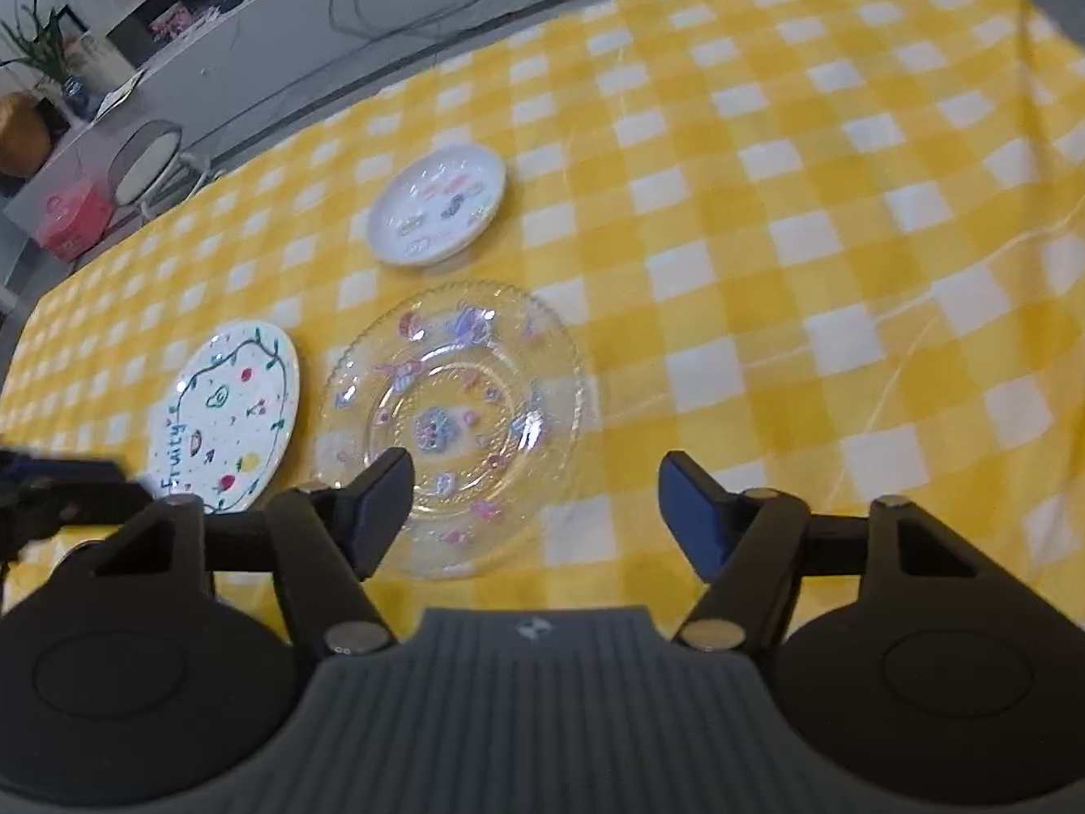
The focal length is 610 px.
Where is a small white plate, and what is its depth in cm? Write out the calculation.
Location: (435, 208)
Endpoints: (368, 243), (504, 168)
Span in pixels = sqrt((504 - 368)^2 + (243 - 168)^2) = 155 px
Actual span: about 9.6 cm
Distance from the camera = focal length * actual span / span in pixels = 610 * 9.6 / 155 = 37.8 cm
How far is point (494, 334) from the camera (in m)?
0.299
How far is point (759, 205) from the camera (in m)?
0.287
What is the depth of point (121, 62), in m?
1.584
